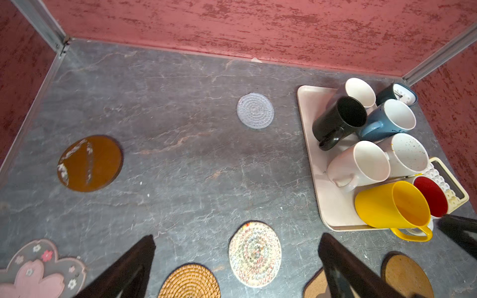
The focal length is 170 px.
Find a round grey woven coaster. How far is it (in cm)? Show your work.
Position in the image: (256, 113)
Edge pixels: (238, 102), (272, 119)
Size in pixels = √((272 − 238)² + (119 − 102)²) = 38 px
Actual size ≈ 10.3 cm
Depth = focal length × actual size / size in pixels = 170 × 10.3 / 38 = 46.1 cm
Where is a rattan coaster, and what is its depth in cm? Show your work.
Position in the image: (191, 281)
Edge pixels: (165, 281), (216, 281)
Size in pixels = 216 − 165 = 51 px
Actual size ≈ 8.9 cm
Depth = focal length × actual size / size in pixels = 170 × 8.9 / 51 = 29.7 cm
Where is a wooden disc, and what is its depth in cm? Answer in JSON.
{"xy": [90, 164], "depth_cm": 33.7}
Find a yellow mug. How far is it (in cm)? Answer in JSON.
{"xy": [391, 205], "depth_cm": 31.5}
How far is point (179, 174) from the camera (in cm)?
36.7
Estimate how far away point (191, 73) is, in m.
0.479
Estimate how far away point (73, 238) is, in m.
0.297
